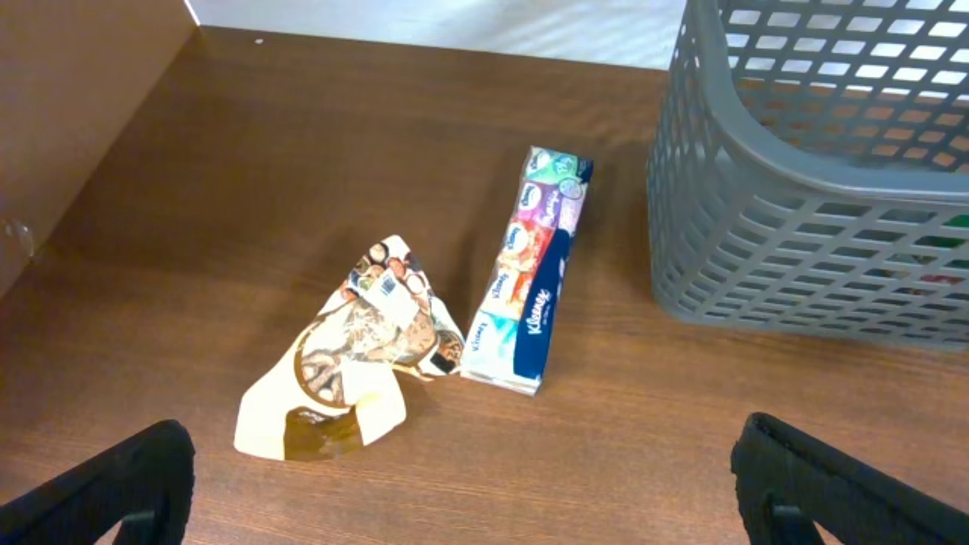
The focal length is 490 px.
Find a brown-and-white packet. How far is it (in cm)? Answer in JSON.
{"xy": [321, 406], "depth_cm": 42.3}
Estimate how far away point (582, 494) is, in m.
0.431
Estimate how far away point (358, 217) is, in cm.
57.3
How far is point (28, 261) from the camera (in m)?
0.544
